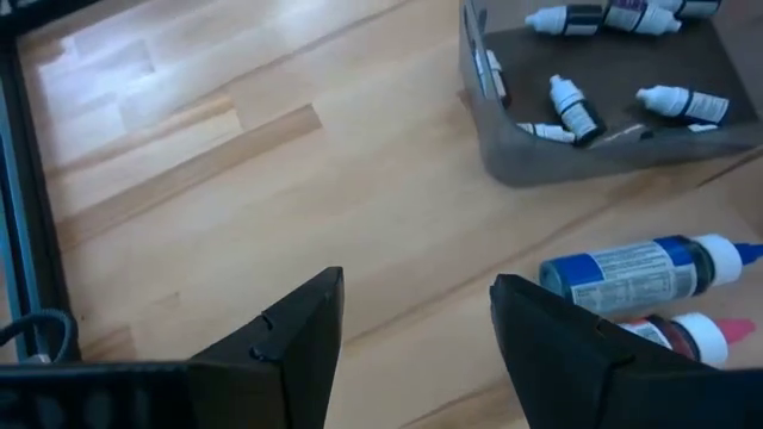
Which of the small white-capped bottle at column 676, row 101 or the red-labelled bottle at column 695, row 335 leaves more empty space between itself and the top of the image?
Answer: The red-labelled bottle
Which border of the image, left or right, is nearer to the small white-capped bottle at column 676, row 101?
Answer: Right
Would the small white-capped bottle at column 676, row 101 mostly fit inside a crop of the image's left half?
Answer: No
